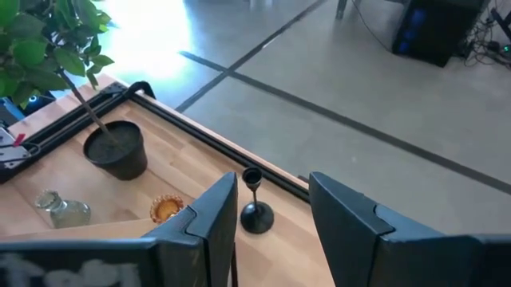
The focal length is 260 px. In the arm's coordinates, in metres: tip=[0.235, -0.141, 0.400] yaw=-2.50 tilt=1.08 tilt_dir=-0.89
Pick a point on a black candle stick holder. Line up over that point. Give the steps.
Black candle stick holder: at (256, 218)
Where the gripper would land: below the picture
Gap right in the picture ≈ -0.042 m
Gap up in the picture ≈ 0.173 m
Picture right, in the arm's axes = (cos(yaw), sin(yaw)) = (cos(-2.50), sin(-2.50)) = (-0.801, -0.598)
Picture up, in the arm's axes = (-sin(yaw), cos(yaw)) = (0.598, -0.801)
Move = gap right * picture right + gap up * picture up = -0.042 * (-0.801, -0.598) + 0.173 * (0.598, -0.801) = (0.137, -0.113) m
Goal = tip + move = (0.235, -0.141) + (0.137, -0.113) = (0.372, -0.254) m
Distance to move = sqrt(0.137^2 + (-0.113)^2) = 0.178 m
Lined up already (within 0.02 m)? 0.178 >= 0.02, so no
